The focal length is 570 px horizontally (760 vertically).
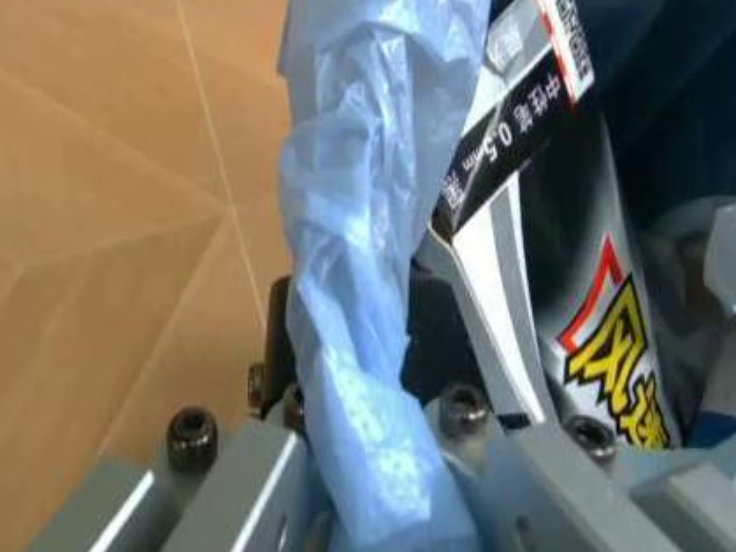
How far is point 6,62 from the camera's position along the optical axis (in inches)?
23.82

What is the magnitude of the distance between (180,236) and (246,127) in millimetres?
132

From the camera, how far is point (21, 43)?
621 mm

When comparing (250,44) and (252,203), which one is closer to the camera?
(252,203)

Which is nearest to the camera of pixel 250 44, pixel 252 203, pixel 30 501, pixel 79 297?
pixel 30 501

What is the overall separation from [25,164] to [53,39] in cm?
14.4

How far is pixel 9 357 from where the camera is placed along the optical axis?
47.6 centimetres

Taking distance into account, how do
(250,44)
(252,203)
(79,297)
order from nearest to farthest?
(79,297)
(252,203)
(250,44)

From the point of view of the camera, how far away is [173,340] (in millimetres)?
516

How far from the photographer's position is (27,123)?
1.898 ft

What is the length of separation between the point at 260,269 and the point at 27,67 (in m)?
0.330

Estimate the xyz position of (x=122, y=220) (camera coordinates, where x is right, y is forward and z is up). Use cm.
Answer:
(-24.7, 55.4, 4.2)

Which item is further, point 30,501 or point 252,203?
point 252,203

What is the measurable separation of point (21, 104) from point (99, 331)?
0.237 meters

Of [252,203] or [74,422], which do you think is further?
[252,203]

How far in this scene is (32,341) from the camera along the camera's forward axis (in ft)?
1.594

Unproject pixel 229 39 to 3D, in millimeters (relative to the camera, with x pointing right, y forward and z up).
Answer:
(-170, 688, 218)

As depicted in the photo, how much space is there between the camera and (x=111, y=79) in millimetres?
626

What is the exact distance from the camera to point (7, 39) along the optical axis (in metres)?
0.620

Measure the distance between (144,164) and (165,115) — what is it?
5.8 cm

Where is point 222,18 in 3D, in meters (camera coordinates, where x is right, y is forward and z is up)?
(-0.182, 0.701, 0.242)

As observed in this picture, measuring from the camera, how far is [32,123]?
58.0 cm

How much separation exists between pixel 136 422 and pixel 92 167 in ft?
0.728
